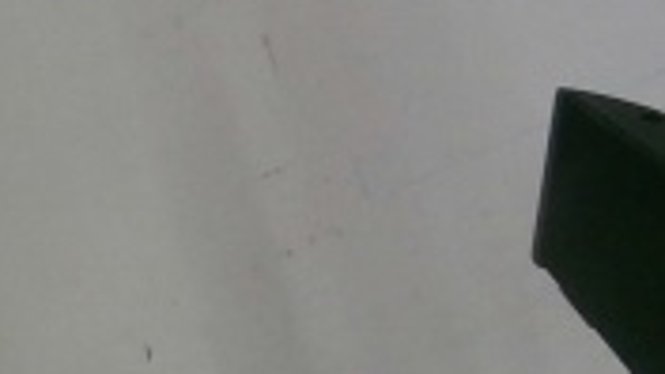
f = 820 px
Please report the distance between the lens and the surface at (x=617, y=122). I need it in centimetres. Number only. 9.5
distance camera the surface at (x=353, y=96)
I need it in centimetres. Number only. 28.4
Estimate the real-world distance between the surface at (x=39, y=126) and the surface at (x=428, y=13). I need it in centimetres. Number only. 13.8
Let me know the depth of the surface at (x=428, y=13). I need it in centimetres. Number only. 29.0
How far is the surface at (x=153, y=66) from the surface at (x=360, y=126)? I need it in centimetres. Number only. 7.3
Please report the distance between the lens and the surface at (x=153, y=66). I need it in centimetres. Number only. 26.6
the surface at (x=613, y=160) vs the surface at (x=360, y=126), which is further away surface at (x=360, y=126)
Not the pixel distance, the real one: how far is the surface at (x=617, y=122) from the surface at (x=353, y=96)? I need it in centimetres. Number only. 19.2
